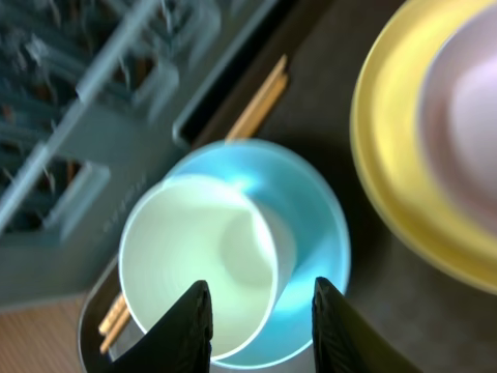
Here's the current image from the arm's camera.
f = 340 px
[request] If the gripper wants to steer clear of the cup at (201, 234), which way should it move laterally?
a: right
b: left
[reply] a: right
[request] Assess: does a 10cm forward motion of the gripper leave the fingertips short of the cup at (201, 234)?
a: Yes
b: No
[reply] b: No
